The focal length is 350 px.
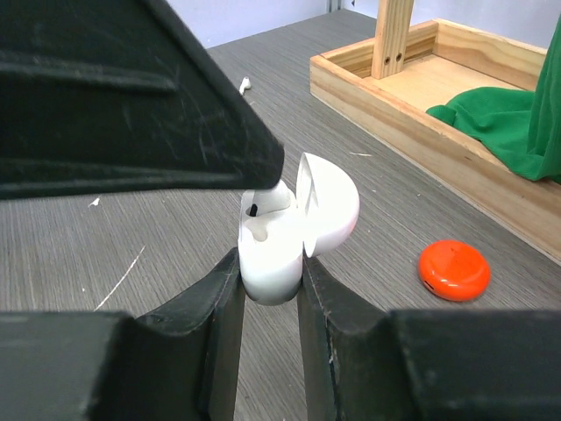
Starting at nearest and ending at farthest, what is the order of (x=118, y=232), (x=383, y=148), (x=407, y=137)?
(x=118, y=232), (x=407, y=137), (x=383, y=148)

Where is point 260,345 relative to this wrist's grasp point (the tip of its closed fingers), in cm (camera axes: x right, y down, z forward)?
(-0.8, 7.4, 9.2)

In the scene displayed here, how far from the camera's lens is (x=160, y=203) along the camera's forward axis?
354 millimetres

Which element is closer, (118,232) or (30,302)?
(30,302)

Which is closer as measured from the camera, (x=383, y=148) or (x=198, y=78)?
(x=198, y=78)

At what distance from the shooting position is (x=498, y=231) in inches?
11.54

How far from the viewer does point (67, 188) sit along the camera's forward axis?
2.92 inches

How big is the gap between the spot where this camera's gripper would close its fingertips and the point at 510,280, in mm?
216

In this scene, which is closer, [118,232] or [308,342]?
[308,342]

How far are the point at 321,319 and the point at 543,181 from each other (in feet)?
0.867

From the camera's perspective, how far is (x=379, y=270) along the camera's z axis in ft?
0.908

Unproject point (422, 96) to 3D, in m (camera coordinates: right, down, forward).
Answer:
(0.193, -0.155, 0.452)

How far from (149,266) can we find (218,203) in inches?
3.55

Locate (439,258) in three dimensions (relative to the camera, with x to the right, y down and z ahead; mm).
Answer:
(123, 33, 258)

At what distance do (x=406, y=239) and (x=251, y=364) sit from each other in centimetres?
16.5

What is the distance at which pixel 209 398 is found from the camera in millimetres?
70

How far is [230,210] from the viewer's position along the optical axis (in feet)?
1.108

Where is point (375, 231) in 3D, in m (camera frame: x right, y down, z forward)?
(0.088, 0.015, 0.304)

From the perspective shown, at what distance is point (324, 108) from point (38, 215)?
36.0 cm

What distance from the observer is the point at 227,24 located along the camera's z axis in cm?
69.4

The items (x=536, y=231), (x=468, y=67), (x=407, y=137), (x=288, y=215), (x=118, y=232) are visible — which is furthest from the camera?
(x=468, y=67)

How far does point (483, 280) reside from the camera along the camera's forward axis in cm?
24.2

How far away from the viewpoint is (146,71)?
0.072 m

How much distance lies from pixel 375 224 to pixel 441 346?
289 mm

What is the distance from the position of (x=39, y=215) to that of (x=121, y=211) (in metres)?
0.091

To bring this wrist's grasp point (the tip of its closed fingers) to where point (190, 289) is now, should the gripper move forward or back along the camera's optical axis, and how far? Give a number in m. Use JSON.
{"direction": "back", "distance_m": 0.052}

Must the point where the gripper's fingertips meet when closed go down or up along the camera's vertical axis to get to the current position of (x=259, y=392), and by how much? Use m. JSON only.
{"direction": "down", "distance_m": 0.097}
